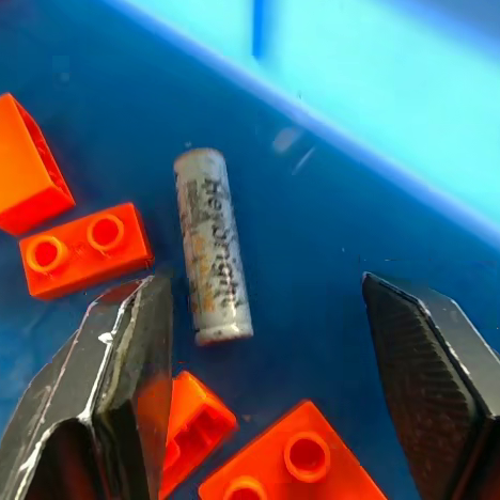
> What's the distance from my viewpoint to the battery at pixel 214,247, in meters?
~0.103 meters.
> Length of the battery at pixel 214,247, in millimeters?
~49 millimeters.
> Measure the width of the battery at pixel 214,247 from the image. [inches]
~0.5 inches.
